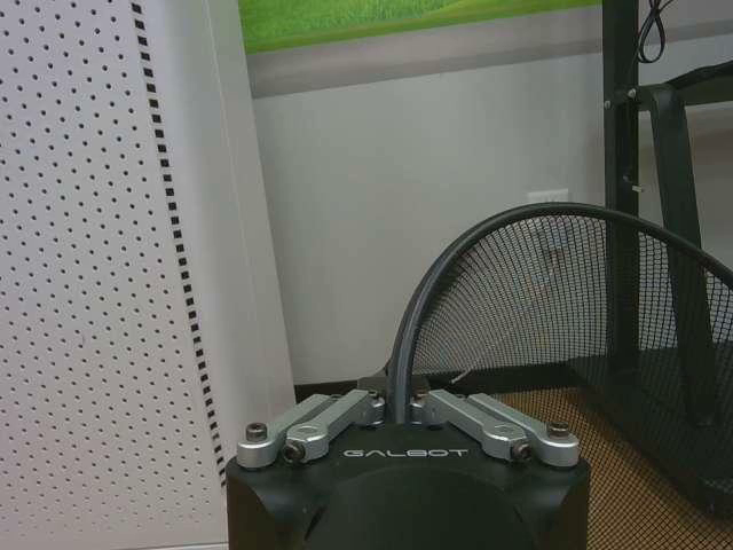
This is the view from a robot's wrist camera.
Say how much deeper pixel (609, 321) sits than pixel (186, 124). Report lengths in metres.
0.424 m

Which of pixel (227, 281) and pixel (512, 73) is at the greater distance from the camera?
pixel (512, 73)

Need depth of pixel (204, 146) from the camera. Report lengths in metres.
0.474 m

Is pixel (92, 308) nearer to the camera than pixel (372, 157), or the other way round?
pixel (92, 308)

